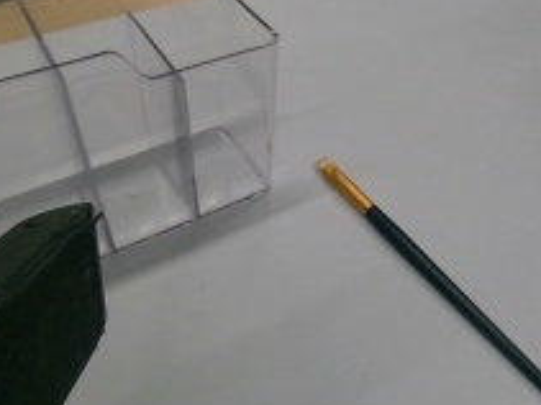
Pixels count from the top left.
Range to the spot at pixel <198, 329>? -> Its depth is about 0.227 m.
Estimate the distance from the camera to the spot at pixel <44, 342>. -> It's 0.076 m away.
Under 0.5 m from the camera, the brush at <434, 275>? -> Yes
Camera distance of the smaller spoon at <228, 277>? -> I can't answer that: there isn't a smaller spoon in the photo.
